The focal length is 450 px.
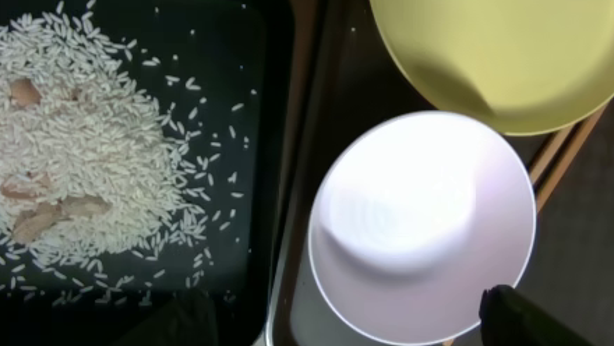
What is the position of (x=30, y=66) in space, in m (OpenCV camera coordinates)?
(-0.132, -0.051, 0.224)

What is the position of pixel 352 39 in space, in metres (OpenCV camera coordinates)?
(0.025, -0.073, 0.244)

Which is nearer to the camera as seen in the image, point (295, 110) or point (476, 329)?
point (295, 110)

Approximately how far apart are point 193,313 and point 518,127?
0.22 m

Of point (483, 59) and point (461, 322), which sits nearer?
point (461, 322)

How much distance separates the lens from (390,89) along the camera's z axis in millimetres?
252

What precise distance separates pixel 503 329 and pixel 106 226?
211mm

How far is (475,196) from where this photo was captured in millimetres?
258

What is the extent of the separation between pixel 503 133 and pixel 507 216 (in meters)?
0.05

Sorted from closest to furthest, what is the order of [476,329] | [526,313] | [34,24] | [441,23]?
[526,313] < [34,24] < [441,23] < [476,329]

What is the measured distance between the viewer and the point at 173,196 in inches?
9.67

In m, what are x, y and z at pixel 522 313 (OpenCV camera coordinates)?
(0.037, 0.024, 0.075)

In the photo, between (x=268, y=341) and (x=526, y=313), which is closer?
(x=526, y=313)

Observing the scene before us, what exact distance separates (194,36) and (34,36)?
73mm

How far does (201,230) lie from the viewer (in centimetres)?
25.2

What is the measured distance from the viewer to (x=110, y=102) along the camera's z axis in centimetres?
23.2

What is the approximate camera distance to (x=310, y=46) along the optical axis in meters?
0.24

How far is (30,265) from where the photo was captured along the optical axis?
0.24m

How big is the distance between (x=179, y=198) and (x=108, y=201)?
0.03 metres

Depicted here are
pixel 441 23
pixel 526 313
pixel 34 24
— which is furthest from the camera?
pixel 441 23

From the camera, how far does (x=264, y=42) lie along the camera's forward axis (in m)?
0.24

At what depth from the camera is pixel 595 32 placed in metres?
0.26

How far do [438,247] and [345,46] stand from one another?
5.11 inches
